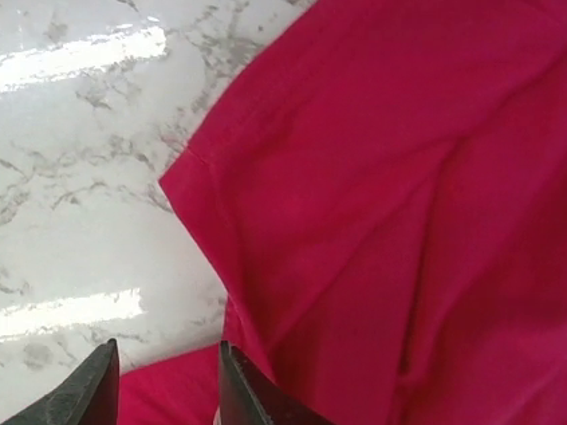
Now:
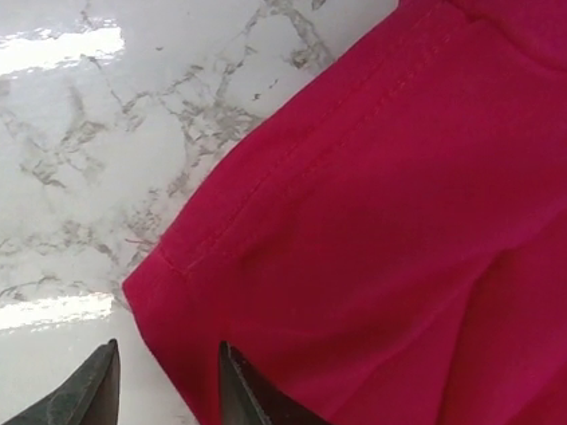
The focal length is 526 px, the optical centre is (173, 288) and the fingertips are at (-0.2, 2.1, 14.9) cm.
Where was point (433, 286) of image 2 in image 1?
[401, 164]
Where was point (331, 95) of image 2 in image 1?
[317, 20]
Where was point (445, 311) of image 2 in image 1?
[416, 191]
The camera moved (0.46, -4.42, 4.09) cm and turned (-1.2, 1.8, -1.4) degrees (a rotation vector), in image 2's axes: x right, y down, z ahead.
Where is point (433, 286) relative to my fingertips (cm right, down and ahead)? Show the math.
Match in image 1: (401, 164)
Lens distortion: small
Without the rotation = (401, 164) rotated by (1.2, -1.8, 1.4) degrees = (386, 159)
Disparity in y = 159 - 286 = -127 px
Pixels from centre = 159 - 288 = -129 px
Depth = (focal length * move down - pixels from centre * move ahead) / disparity = (526 * (-4.42) - (-129) * 4.09) / (-127) = (-2324.92 - (-527.61)) / (-127) = -1797.31 / (-127) = 14.2 cm
Right of the camera = (x - centre x) * depth / focal length = (433 - 173) * 14.2 / 526 = 7.0 cm
Down from the camera = (y - centre y) * depth / focal length = (286 - 288) * 14.2 / 526 = -0.1 cm
From the fingertips = (right, down, depth) - fingertips = (7.0, -0.1, 14.2) - (-0.2, 2.1, 14.9) = (7.2, -2.2, -0.7) cm
Would the fingertips close on that exact spot? no
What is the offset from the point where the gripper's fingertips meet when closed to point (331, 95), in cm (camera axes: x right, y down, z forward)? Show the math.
Match in image 1: (317, 20)
Lens distortion: small
Without the rotation = (317, 20) rotated by (1.2, -1.8, 1.4) degrees = (307, 12)
Disparity in y = 12 - 95 = -83 px
Pixels from centre = 12 - 288 = -276 px
Depth = (focal length * move down - pixels from centre * move ahead) / disparity = (526 * (-4.42) - (-276) * 4.09) / (-83) = (-2324.92 - (-1128.84)) / (-83) = -1196.08 / (-83) = 14.4 cm
Right of the camera = (x - centre x) * depth / focal length = (331 - 173) * 14.4 / 526 = 4.3 cm
Down from the camera = (y - centre y) * depth / focal length = (95 - 288) * 14.4 / 526 = -5.3 cm
From the fingertips = (right, down, depth) - fingertips = (4.3, -5.3, 14.4) - (-0.2, 2.1, 14.9) = (4.5, -7.4, -0.5) cm
Would the fingertips close on that exact spot? no
